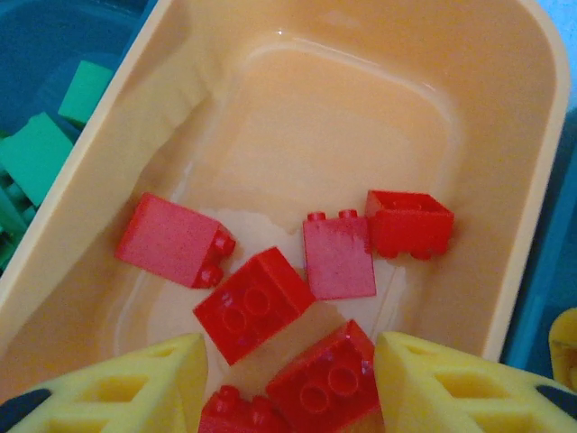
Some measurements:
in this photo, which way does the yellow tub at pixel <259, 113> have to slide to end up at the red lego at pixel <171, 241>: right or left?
Left.

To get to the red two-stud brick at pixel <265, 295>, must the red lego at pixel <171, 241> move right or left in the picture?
Right.

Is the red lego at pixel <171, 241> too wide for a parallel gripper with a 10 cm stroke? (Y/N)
N.

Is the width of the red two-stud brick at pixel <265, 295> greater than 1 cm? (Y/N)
Y.

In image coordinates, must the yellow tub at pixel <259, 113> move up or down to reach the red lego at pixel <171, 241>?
Down.

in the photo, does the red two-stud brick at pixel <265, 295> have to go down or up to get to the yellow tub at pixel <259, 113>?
Up.

